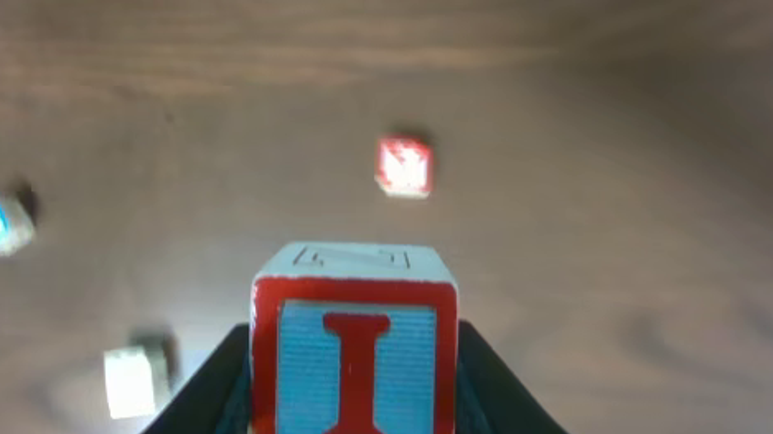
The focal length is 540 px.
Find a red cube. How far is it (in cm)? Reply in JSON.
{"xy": [401, 164], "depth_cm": 36.2}
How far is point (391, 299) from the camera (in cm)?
7.5
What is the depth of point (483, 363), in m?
0.079
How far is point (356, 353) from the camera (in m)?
0.075
